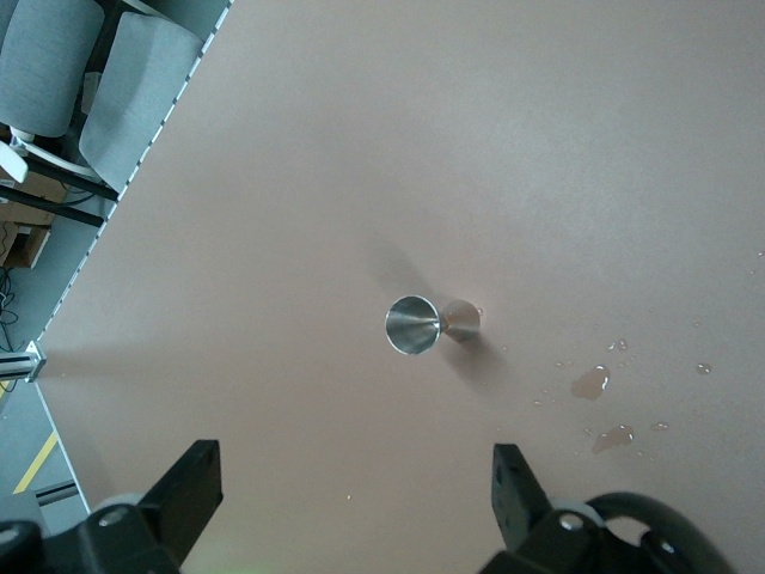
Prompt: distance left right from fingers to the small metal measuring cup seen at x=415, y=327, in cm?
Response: 3.4 right

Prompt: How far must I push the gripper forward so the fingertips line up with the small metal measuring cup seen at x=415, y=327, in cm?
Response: 22.2

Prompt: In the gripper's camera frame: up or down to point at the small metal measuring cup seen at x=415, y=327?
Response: up

